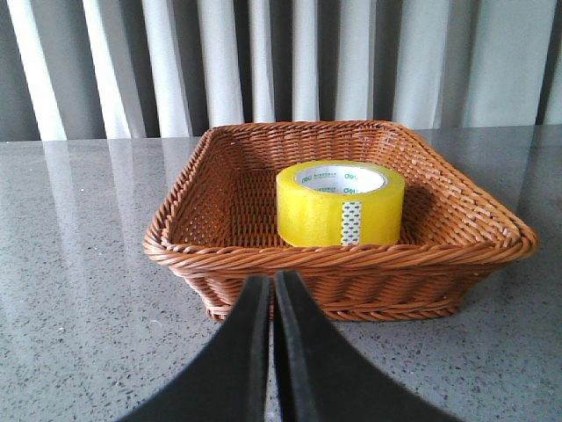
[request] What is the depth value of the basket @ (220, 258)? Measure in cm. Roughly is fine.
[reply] 24
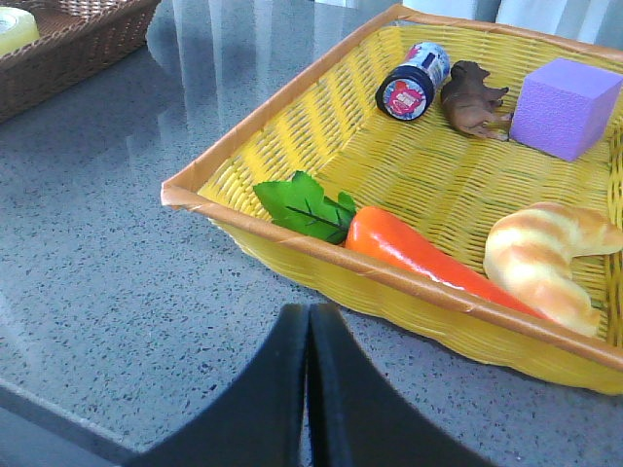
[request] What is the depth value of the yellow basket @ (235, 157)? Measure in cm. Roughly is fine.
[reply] 30
